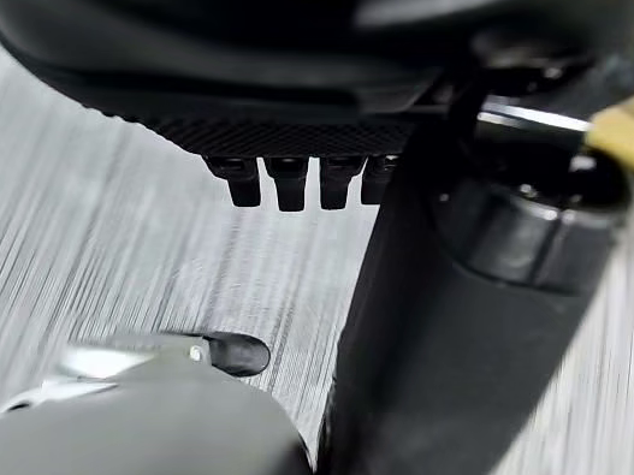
How far apart, point to point, are point [201, 132] and point [383, 370]? (in inches) ~2 inches
Point [6, 176] or point [386, 438], farther from camera? point [6, 176]
Determine whether point [238, 229] or point [383, 370] is closer to the camera. point [383, 370]
I need to know: is point [201, 132] nearer the camera than point [29, 350] is? yep
How much distance separates the camera from point [432, 474]? (in inches) ~3 inches
